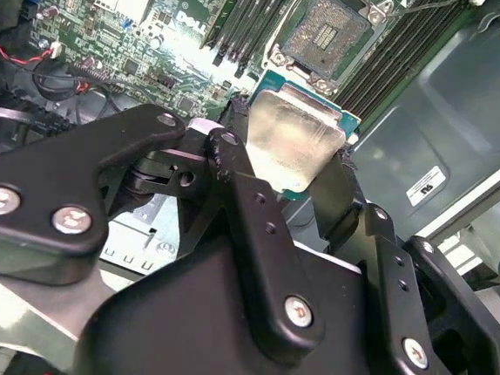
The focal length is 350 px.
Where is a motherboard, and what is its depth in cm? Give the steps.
Position in the image: (192, 30)
Opposite edges: (30, 37), (442, 37)
Apparent span = 442 − 30 = 412 px
Actual span ≈ 35.0 cm
Distance = focal length × actual span ÷ apparent span = 350 × 35.0 ÷ 412 = 29.7 cm
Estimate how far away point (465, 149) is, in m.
0.226
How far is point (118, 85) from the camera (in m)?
0.320
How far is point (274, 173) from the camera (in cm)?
15.5
